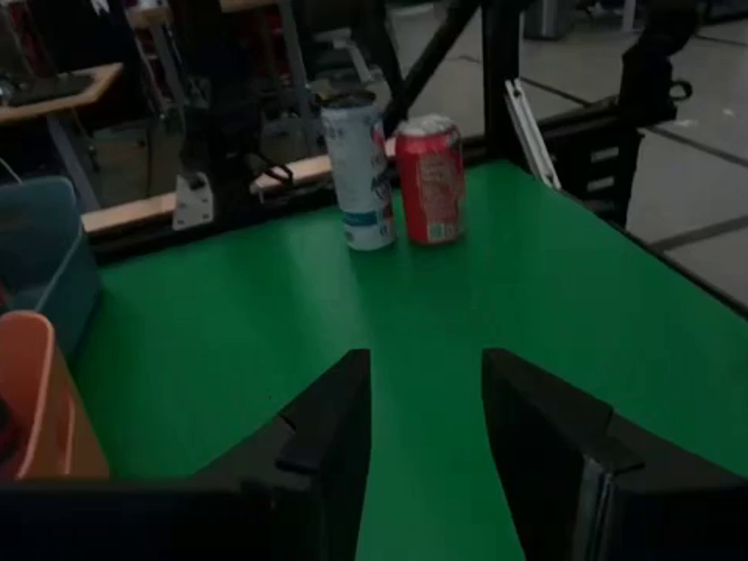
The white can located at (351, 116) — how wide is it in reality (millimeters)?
Approximately 54 mm.
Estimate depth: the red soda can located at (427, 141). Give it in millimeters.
Approximately 466 mm.
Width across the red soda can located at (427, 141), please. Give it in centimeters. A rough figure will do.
Approximately 6 cm.
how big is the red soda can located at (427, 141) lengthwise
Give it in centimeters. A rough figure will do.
Approximately 12 cm.
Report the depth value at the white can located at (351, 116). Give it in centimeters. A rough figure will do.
Approximately 47 cm.
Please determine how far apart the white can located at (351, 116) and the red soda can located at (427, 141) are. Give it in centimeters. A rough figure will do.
Approximately 7 cm.
